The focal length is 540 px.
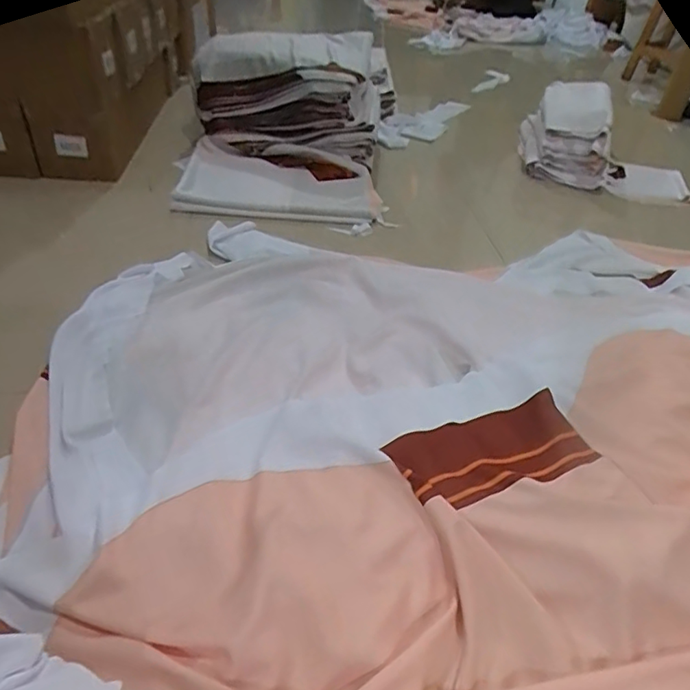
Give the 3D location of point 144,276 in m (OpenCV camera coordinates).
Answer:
(-0.315, -0.107, 0.847)

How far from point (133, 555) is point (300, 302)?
411 mm

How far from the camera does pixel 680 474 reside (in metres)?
0.591

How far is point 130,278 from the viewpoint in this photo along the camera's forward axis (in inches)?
33.43

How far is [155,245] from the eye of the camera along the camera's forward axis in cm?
112.2

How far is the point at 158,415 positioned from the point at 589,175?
1072mm

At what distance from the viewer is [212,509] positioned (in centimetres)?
52.4

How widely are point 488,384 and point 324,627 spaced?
0.336 meters

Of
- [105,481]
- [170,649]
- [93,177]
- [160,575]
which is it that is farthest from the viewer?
[93,177]

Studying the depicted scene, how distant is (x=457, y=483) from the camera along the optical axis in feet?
1.815

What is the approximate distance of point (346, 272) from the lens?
84.6cm

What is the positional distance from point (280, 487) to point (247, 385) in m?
0.142

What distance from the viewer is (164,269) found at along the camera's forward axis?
2.871 ft

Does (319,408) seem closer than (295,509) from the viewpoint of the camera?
No

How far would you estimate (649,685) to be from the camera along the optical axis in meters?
0.460

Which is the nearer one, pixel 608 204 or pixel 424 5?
pixel 608 204

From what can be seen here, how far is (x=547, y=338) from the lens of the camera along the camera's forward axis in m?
0.723

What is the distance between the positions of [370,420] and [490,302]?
29.6cm

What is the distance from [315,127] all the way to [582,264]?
2.116 ft

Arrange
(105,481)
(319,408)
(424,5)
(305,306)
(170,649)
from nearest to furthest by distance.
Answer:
(170,649)
(105,481)
(319,408)
(305,306)
(424,5)

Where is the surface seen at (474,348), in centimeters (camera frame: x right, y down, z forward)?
(16.8, 0.4, 69.8)

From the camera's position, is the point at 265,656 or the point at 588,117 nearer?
the point at 265,656

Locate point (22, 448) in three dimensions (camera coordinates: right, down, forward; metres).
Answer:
(-0.357, 0.115, 0.596)
